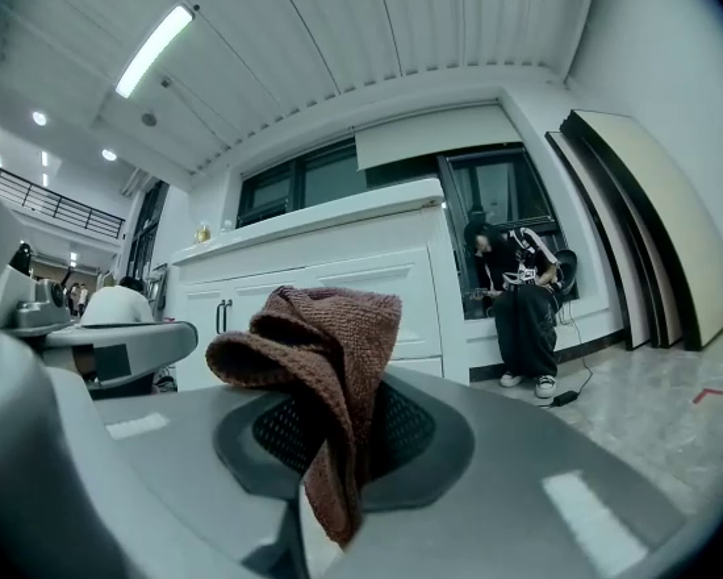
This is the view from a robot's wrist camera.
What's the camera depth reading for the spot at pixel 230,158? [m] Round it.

2.2m.

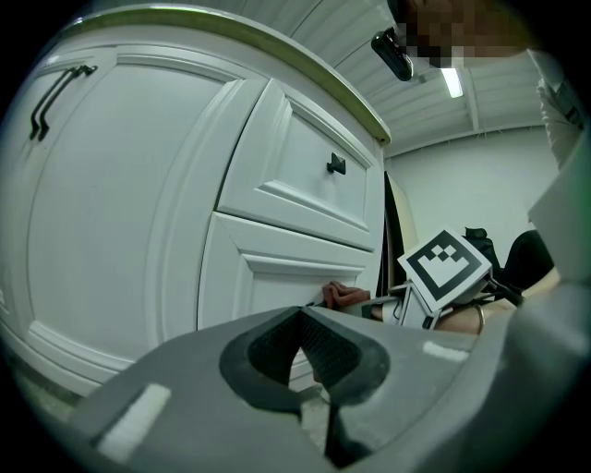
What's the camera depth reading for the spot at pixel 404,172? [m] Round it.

2.1m.

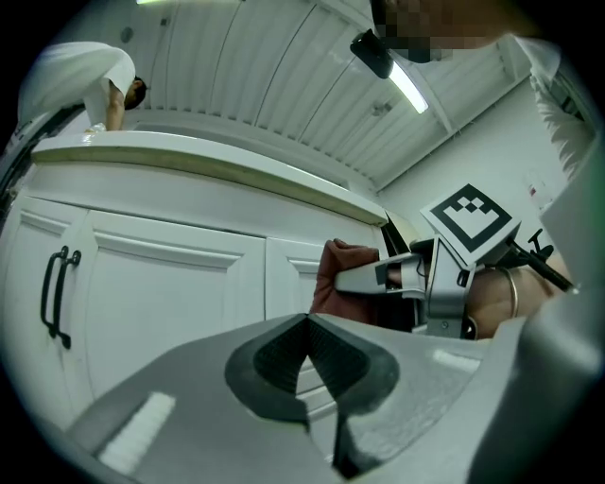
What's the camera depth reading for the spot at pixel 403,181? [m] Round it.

2.3m.

